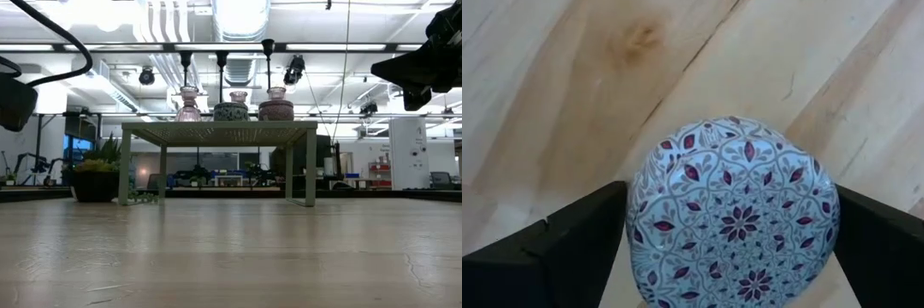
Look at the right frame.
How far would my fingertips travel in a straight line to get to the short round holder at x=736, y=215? The fingertips are 1.1 in from the short round holder at x=736, y=215.
